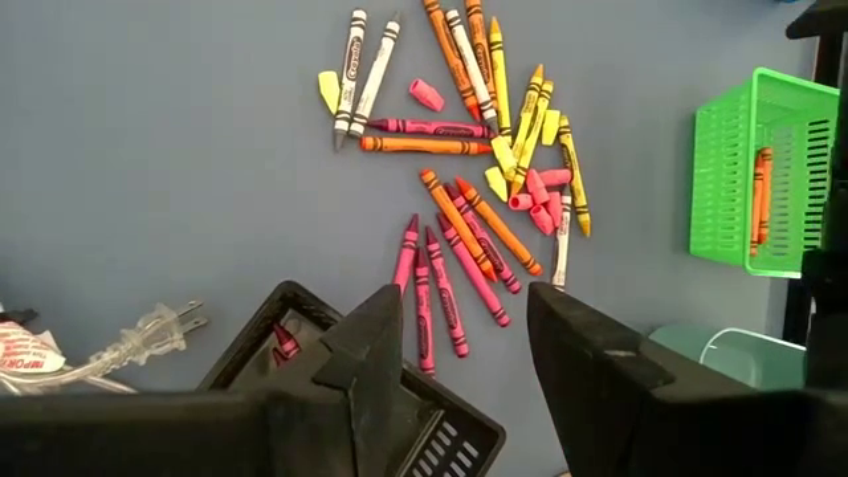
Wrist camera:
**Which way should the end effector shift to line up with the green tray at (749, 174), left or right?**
Right

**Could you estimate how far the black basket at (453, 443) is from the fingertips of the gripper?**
18.8 cm

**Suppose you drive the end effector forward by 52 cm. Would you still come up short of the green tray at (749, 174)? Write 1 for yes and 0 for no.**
0

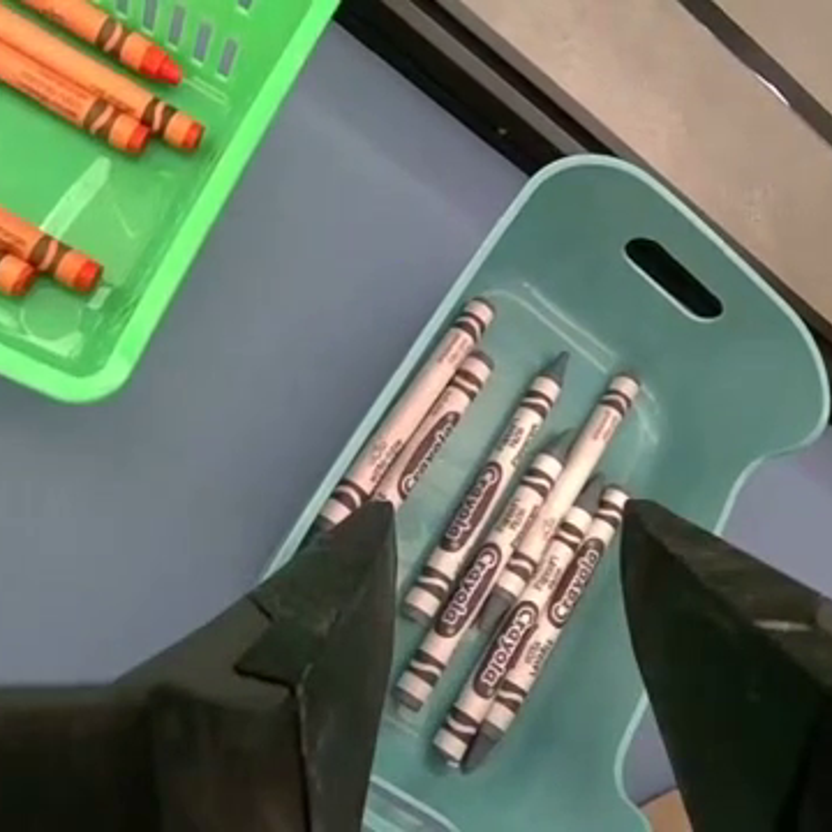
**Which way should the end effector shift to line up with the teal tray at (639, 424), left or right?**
Right

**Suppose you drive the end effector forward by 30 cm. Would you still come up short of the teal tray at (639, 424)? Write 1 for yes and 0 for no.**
0

